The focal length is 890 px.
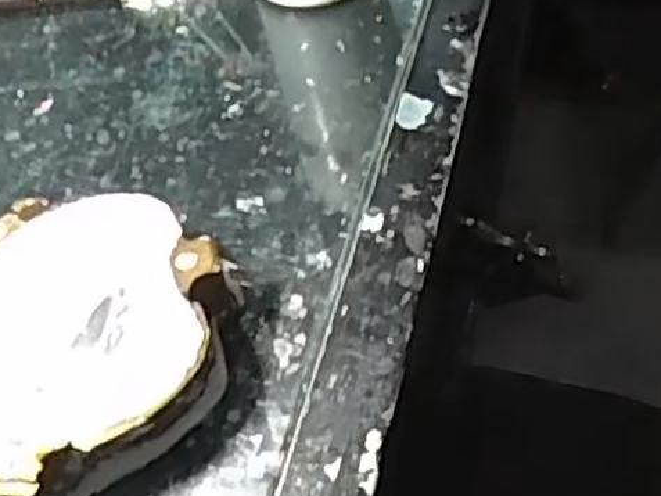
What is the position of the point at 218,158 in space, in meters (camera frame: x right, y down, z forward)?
(-0.050, -0.041, 0.407)

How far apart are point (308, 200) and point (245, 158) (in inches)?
1.62

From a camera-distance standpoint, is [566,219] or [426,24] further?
[566,219]

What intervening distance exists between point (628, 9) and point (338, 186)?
89.9 centimetres

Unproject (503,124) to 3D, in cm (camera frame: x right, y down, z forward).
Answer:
(26.0, -18.6, 130.5)

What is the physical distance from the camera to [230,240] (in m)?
0.38

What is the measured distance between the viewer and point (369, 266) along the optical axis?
0.36 m

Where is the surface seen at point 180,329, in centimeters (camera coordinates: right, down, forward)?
(-5.0, 2.7, 31.8)

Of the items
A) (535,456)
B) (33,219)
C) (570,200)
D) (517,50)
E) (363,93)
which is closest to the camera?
(33,219)

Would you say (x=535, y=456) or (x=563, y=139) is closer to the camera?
(x=535, y=456)

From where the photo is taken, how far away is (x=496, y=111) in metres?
1.29

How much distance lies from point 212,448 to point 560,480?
0.28 m

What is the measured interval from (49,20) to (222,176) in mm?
171

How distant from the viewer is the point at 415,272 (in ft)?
1.15

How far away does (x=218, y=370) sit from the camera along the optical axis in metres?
0.32

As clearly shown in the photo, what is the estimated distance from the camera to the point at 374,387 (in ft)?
1.06

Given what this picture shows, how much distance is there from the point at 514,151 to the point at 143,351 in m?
1.09

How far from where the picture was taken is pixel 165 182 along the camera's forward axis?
1.330 feet

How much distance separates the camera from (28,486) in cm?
29.2

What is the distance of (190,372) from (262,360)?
39 mm

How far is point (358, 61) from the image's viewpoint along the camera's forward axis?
43.2cm

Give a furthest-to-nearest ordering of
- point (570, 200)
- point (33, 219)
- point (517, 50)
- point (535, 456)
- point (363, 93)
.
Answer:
point (570, 200)
point (517, 50)
point (535, 456)
point (363, 93)
point (33, 219)
